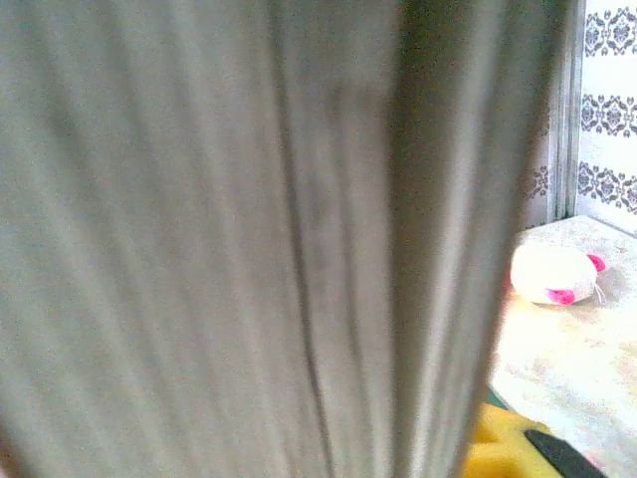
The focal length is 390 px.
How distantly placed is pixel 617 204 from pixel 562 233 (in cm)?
10.3

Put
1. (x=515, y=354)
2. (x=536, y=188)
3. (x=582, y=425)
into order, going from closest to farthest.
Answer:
(x=582, y=425) < (x=515, y=354) < (x=536, y=188)

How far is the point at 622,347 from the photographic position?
0.49 m

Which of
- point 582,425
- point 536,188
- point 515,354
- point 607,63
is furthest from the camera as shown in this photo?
point 536,188

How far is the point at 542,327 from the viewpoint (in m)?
0.56

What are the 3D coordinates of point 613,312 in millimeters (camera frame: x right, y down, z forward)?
(418, 98, 549)

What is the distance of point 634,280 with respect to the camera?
597 millimetres

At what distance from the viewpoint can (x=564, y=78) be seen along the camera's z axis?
2.439ft

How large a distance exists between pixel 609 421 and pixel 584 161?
0.56 meters

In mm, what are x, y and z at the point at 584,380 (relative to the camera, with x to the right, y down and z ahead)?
(317, 164, 462)

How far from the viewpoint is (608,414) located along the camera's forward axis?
42.0 cm

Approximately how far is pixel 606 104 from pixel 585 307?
386 mm

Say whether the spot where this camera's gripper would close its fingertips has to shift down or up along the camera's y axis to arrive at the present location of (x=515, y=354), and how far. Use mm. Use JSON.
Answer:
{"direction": "down", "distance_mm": 114}

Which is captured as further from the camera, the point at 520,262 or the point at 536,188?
the point at 536,188

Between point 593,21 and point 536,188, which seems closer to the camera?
point 593,21

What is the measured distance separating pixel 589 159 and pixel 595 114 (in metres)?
0.09

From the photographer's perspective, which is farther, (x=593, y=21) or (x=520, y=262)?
(x=593, y=21)

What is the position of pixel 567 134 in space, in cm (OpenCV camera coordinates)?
(50.4, -21.9, 78.5)

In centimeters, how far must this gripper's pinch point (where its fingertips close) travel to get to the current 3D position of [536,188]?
91.4

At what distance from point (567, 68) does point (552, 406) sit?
0.63 m

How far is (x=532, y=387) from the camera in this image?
0.47 metres

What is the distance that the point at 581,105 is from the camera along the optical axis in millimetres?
749

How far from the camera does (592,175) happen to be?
76.6 cm

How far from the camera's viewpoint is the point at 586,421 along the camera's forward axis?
418 millimetres

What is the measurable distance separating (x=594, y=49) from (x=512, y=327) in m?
0.53

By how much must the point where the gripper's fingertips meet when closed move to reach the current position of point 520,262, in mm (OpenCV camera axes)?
(301, -7, 489)
